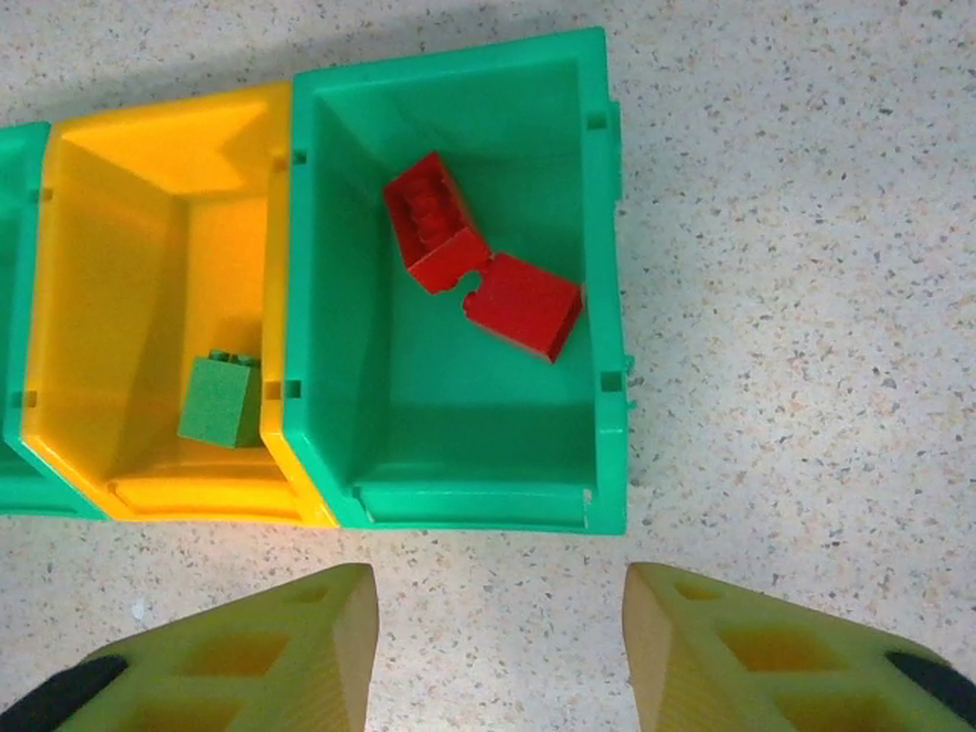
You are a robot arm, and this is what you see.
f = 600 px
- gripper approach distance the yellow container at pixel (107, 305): 19.0 centimeters
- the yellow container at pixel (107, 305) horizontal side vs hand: left
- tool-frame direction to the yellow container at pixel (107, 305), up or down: down
